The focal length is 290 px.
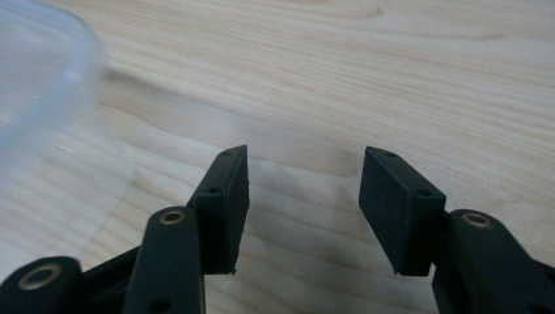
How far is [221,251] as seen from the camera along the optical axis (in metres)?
0.073

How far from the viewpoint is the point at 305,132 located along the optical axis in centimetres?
13.0

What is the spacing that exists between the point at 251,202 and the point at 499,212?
98mm

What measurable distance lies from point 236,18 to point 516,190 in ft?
0.534

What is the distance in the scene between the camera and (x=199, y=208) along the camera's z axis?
7.0 centimetres

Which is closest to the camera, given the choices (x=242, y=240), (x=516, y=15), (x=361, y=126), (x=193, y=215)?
(x=193, y=215)

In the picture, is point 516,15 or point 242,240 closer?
point 242,240

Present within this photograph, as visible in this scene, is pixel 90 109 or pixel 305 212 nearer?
pixel 305 212

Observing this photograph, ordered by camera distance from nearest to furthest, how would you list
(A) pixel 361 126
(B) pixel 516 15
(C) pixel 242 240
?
1. (C) pixel 242 240
2. (A) pixel 361 126
3. (B) pixel 516 15

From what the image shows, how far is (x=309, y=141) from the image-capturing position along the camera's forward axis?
0.128 metres

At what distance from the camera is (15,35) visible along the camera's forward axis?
0.165m

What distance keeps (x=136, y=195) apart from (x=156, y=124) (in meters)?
0.035

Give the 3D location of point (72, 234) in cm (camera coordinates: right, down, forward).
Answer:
(-8.1, 3.1, 11.2)

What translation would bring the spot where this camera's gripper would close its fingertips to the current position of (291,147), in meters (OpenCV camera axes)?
(-0.002, -0.011, 0.015)

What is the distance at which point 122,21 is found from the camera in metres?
0.168

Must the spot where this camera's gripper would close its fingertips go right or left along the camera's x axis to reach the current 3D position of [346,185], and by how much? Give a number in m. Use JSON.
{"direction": "right", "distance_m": 0.020}

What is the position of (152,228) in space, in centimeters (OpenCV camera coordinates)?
(-2.8, 1.6, 6.3)

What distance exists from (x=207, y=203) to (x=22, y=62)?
0.162 m

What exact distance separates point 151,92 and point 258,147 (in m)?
0.064

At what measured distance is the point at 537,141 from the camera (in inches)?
4.93

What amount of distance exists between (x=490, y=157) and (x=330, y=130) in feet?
0.228

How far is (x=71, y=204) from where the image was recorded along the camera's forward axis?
0.117 meters

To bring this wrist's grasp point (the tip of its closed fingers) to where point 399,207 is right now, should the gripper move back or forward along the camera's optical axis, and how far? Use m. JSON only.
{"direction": "back", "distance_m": 0.040}

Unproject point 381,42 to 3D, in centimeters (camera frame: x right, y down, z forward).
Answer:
(5.7, -6.2, 15.5)

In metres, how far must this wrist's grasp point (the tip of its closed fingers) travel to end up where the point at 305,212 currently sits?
0.016

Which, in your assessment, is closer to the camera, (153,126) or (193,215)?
(193,215)

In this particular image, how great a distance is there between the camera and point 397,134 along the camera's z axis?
129 millimetres
